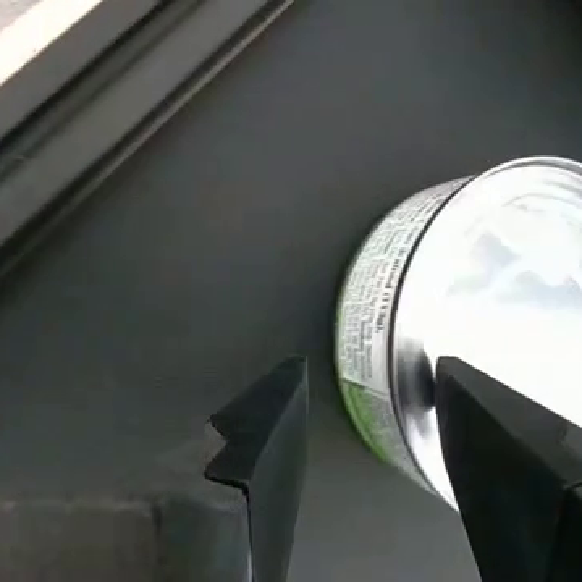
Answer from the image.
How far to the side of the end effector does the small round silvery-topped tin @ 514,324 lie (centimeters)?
right 3.6cm
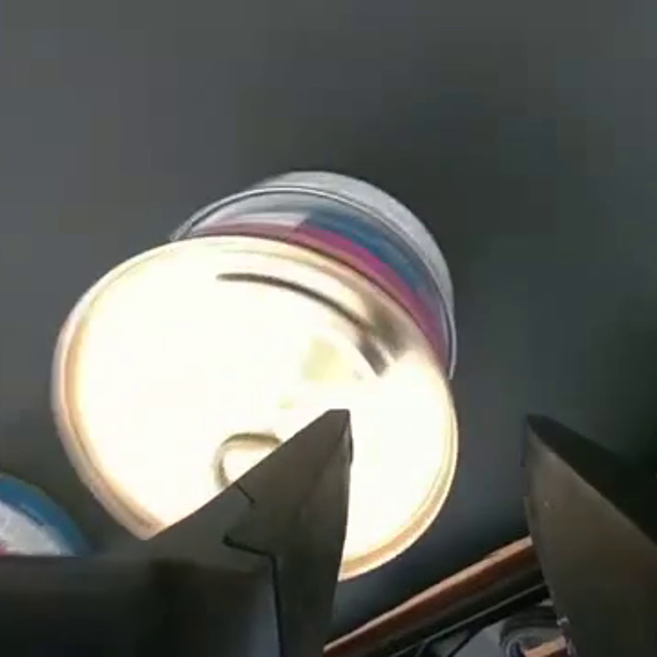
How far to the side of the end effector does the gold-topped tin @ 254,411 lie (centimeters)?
left 3.6cm
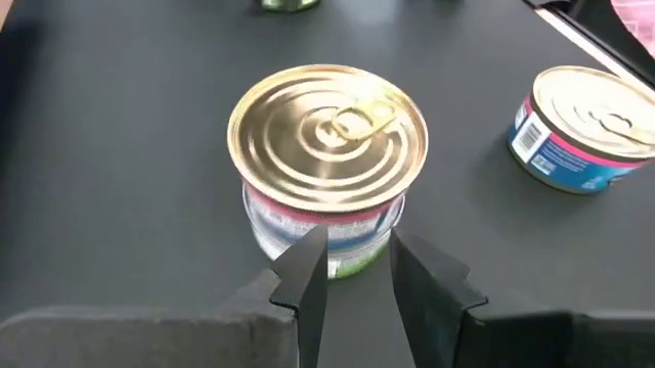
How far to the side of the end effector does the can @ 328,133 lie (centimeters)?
left 1.1cm
